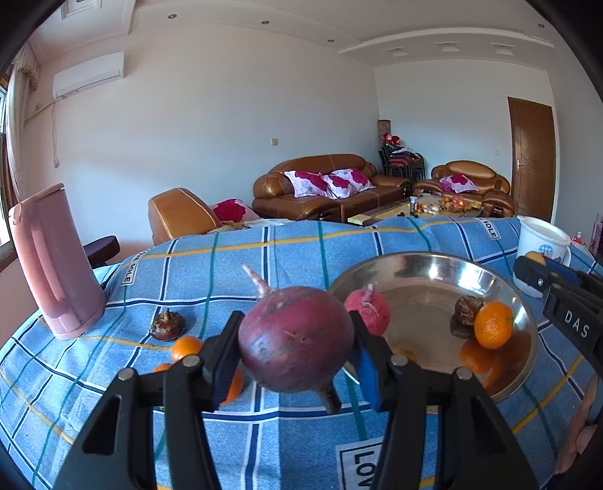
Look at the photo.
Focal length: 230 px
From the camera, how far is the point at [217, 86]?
approx. 1.97 m
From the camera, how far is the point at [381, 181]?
approx. 3.13 m
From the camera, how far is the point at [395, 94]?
approx. 3.30 m
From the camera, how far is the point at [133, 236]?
approx. 1.92 m
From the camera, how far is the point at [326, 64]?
approx. 2.70 m
